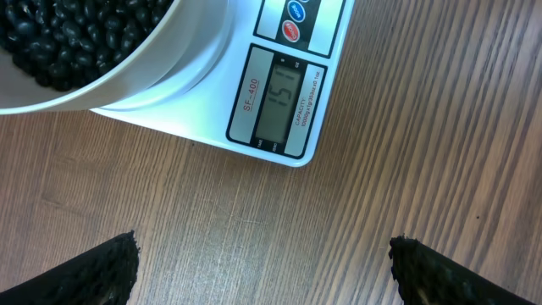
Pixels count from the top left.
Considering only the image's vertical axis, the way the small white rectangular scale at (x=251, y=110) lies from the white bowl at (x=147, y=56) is down.
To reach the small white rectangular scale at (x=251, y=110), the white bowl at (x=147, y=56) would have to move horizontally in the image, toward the right.
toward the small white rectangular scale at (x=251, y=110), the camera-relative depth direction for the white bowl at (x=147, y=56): farther
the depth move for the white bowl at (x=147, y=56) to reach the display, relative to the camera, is farther
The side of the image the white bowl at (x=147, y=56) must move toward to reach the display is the right.
